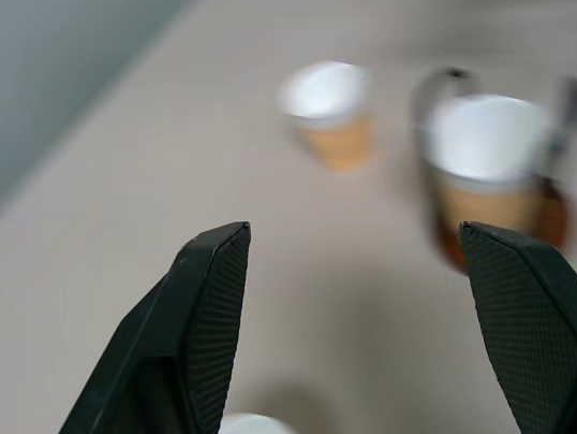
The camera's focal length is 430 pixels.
point [559, 293] camera range	65 millimetres
farther of point [508, 234] and point [337, 163]	point [337, 163]
z offset point [561, 234] from point [535, 114]	53 millimetres
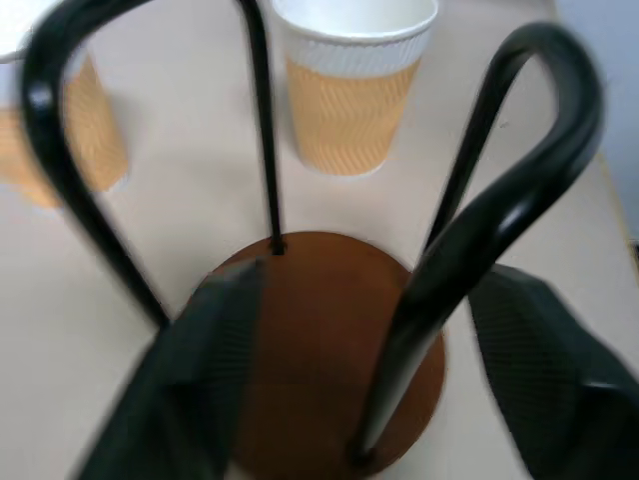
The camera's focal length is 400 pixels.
point [213, 325] camera range	68 millimetres
farther of point [548, 310] and point [344, 458]	point [344, 458]
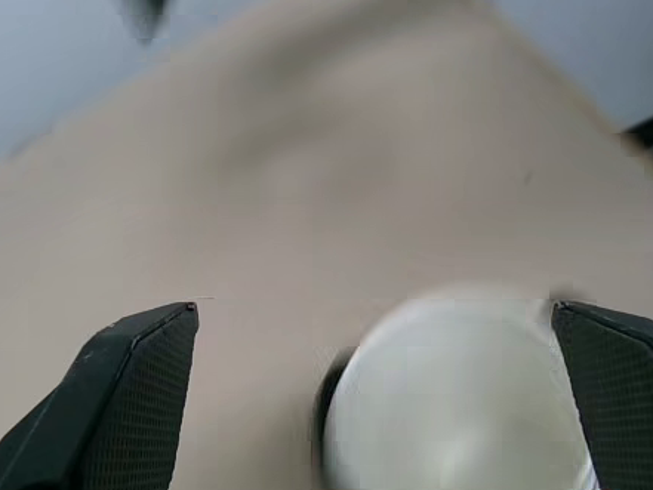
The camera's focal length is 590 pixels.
point [578, 321] camera range	95 millimetres
